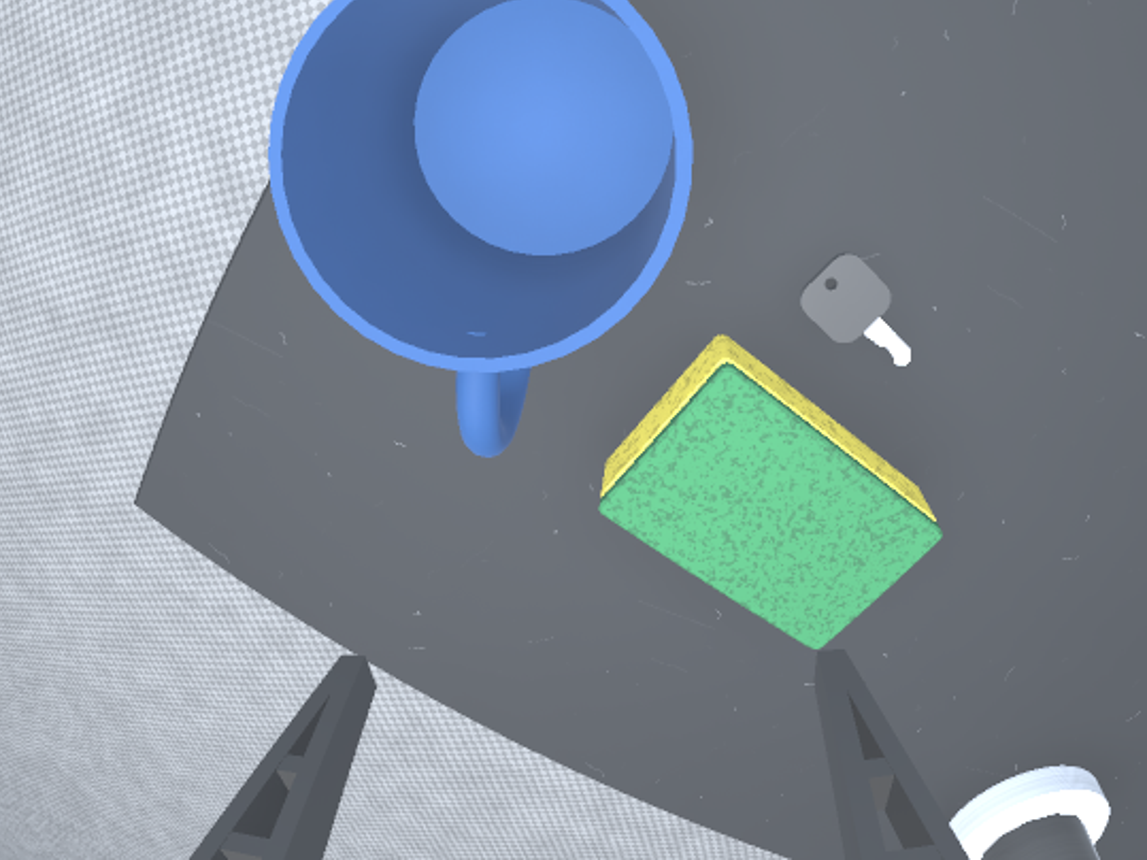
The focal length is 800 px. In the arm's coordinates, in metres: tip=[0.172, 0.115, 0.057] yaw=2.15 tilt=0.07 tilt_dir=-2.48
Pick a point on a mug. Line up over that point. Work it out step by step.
Mug: pixel (479, 164)
Going straight down, the gripper lands at: (632, 321)
Error right in the image ≈ -0.042 m
Error up in the image ≈ 0.053 m
Image right, in the arm's axes = (cos(yaw), sin(yaw)) = (cos(2.15), sin(2.15)) = (-0.547, 0.837)
Image up, in the arm's axes = (-sin(yaw), cos(yaw)) = (-0.837, -0.547)
Move = error right × image right + error up × image up = -0.042 × (-0.547, 0.837) + 0.053 × (-0.837, -0.547) = (-0.021, -0.064) m
New position = tip + move = (0.172, 0.115) + (-0.021, -0.064) = (0.151, 0.051) m
Length of the move = √((-0.021)² + (-0.064)²) = 0.067 m
Already lined up (within 0.02 m)? 0.067 ≥ 0.02, so no
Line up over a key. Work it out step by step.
Key: pixel (852, 305)
Going straight down, the gripper lands at: (632, 321)
Error right in the image ≈ 0.069 m
Error up in the image ≈ 0.004 m
Image right, in the arm's axes = (cos(yaw), sin(yaw)) = (cos(2.15), sin(2.15)) = (-0.547, 0.837)
Image up, in the arm's axes = (-sin(yaw), cos(yaw)) = (-0.837, -0.547)
Move = error right × image right + error up × image up = 0.069 × (-0.547, 0.837) + 0.004 × (-0.837, -0.547) = (-0.041, 0.056) m
New position = tip + move = (0.172, 0.115) + (-0.041, 0.056) = (0.131, 0.171) m
Length of the move = √((-0.041)² + 0.056²) = 0.069 m
Already lined up (within 0.02 m)? 0.069 ≥ 0.02, so no
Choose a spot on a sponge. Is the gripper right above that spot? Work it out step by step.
Sponge: pixel (767, 497)
Going straight down, the gripper lands at: (632, 321)
Error right in the image ≈ 0.040 m
Error up in the image ≈ -0.047 m
Image right, in the arm's axes = (cos(yaw), sin(yaw)) = (cos(2.15), sin(2.15)) = (-0.547, 0.837)
Image up, in the arm's axes = (-sin(yaw), cos(yaw)) = (-0.837, -0.547)
Move = error right × image right + error up × image up = 0.040 × (-0.547, 0.837) + (-0.047) × (-0.837, -0.547) = (0.017, 0.059) m
New position = tip + move = (0.172, 0.115) + (0.017, 0.059) = (0.189, 0.174) m
Length of the move = √(0.017² + 0.059²) = 0.061 m
Lined up (within 0.02 m)? 0.061 ≥ 0.02, so no
